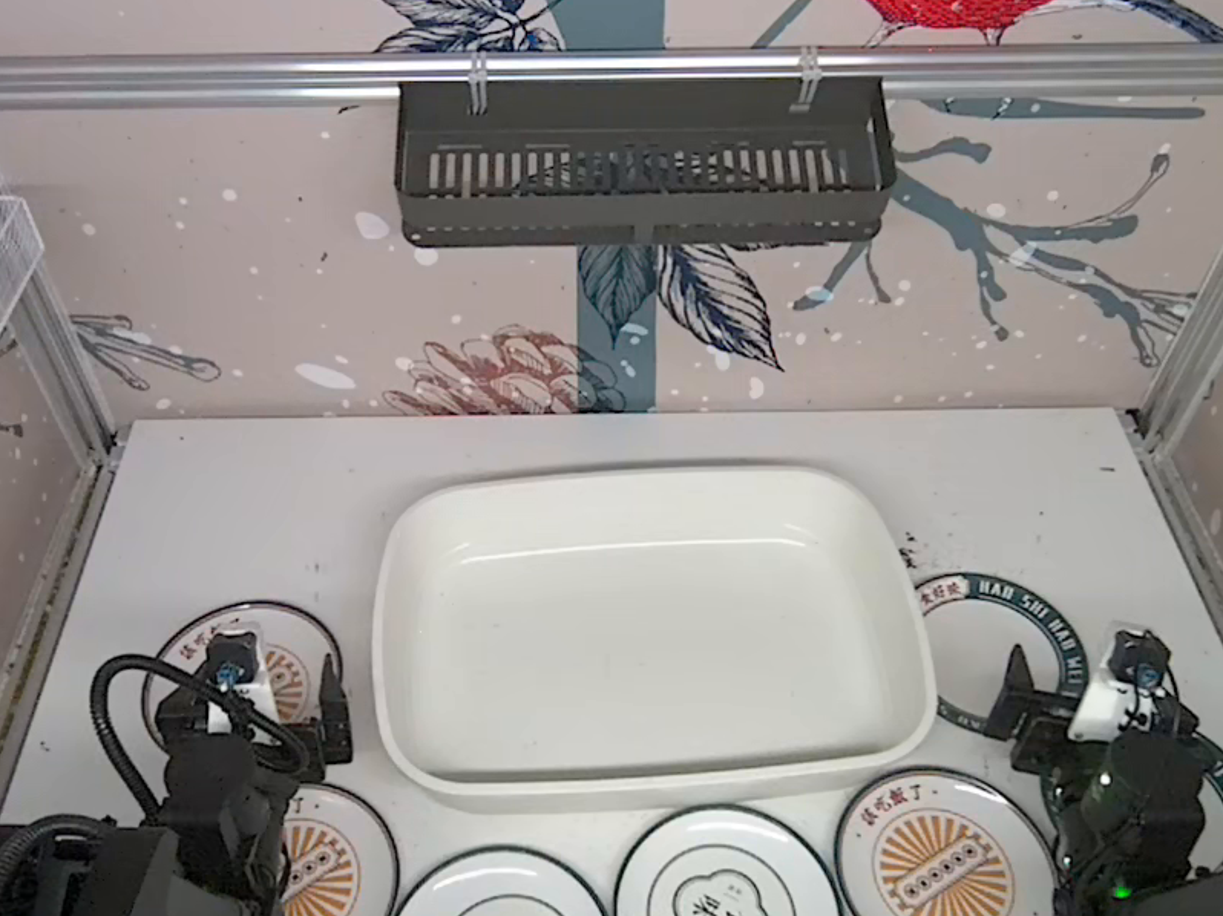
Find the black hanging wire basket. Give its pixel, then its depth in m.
(478, 163), 0.954 m
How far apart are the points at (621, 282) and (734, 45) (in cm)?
26.5
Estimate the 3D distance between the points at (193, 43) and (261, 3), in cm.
7.4
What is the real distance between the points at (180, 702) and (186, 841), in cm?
17.0
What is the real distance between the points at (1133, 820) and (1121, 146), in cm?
64.2
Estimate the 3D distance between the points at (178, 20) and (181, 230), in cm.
21.9
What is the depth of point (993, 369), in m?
1.226
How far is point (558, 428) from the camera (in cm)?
126.4
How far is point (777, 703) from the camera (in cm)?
100.1
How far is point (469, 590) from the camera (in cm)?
108.6
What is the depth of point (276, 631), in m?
1.057
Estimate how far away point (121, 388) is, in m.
1.234
